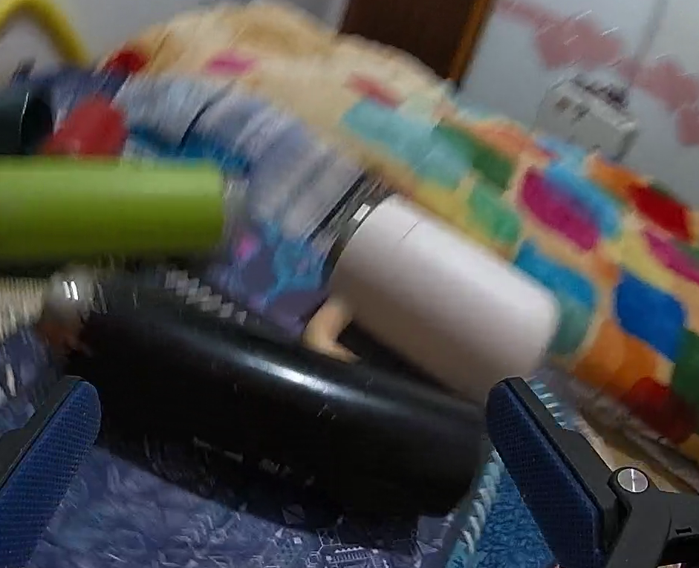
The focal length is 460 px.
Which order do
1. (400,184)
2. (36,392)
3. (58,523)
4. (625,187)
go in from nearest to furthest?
(58,523) < (36,392) < (400,184) < (625,187)

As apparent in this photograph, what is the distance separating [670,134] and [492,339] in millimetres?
1999

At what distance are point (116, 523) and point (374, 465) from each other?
11.4 centimetres

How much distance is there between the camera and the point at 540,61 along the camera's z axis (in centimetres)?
172.0

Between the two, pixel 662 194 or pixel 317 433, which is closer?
pixel 317 433

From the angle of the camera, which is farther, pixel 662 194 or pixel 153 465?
pixel 662 194

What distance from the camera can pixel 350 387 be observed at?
188 mm

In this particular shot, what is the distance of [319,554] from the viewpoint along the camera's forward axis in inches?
7.32

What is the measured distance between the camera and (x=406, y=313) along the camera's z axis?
0.847 ft

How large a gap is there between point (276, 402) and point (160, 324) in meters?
0.06

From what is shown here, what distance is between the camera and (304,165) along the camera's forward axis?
54.1 centimetres

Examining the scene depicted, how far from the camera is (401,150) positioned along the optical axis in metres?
0.58

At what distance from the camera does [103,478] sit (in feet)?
0.57

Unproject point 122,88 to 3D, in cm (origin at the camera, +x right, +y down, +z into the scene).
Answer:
(-38.6, -33.7, 67.0)

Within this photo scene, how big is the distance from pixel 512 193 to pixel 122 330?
0.61 m

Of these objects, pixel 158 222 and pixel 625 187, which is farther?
pixel 625 187

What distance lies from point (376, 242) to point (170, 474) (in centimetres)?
16.5

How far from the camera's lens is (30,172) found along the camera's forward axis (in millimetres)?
223

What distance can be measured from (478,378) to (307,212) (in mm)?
347

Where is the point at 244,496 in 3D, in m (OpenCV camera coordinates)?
(-0.046, 0.101, 0.196)

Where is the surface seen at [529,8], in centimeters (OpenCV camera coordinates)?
(82.1, -116.1, 162.3)

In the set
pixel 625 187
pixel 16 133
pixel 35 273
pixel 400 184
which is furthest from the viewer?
pixel 625 187

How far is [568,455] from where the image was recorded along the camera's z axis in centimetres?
8.1
